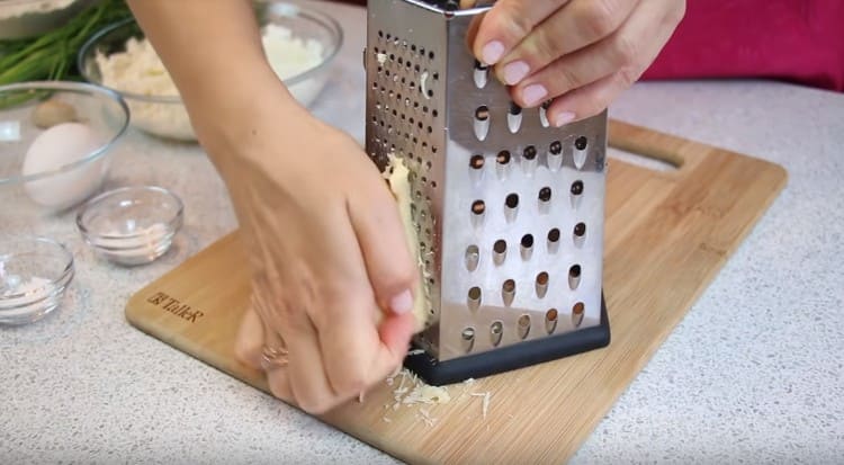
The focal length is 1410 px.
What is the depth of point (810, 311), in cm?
75.7
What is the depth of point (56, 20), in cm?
99.2
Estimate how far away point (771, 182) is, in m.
0.856
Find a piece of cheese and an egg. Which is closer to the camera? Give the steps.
Piece of cheese: at (410, 234), depth ≈ 68.6 cm
Egg: at (59, 157), depth ≈ 84.0 cm
Compare the depths: 68.6 < 84.0
Closer to the camera: piece of cheese
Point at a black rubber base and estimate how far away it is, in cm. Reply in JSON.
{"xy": [510, 356], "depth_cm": 71.0}
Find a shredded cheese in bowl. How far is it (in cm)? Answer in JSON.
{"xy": [158, 82], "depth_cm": 92.5}
